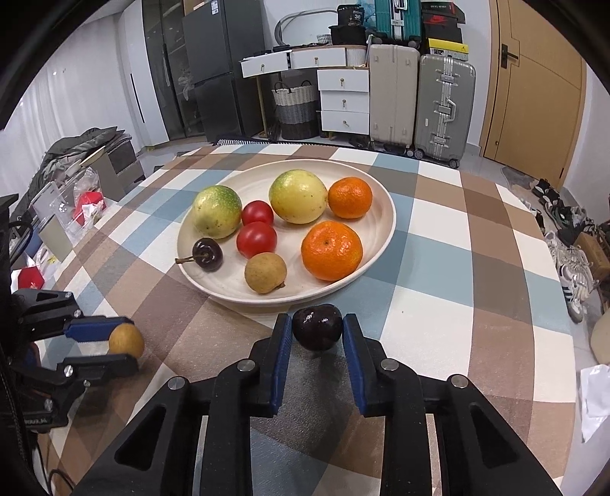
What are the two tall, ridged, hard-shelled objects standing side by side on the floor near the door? They are suitcases.
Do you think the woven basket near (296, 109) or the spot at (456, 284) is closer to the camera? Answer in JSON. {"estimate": "spot at (456, 284)"}
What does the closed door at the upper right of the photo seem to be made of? The door seems to be made of wood.
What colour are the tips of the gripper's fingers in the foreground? Dark blue
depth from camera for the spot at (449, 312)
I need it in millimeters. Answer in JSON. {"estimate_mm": 144}
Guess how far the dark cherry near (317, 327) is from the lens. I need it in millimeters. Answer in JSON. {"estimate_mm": 115}
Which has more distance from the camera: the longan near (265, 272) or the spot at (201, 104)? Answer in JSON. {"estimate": "spot at (201, 104)"}
